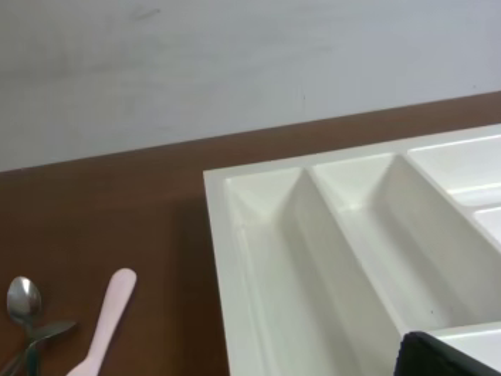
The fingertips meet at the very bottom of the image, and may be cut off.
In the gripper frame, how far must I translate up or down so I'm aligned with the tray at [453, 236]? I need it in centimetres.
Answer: down by 10.1 centimetres
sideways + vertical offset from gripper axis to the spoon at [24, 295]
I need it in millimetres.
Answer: left by 126 millimetres; down by 161 millimetres
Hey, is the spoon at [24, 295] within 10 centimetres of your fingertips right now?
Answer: no
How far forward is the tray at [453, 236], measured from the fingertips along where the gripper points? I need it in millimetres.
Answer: 218 millimetres
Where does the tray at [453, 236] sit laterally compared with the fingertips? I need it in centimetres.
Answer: right by 19.8 centimetres
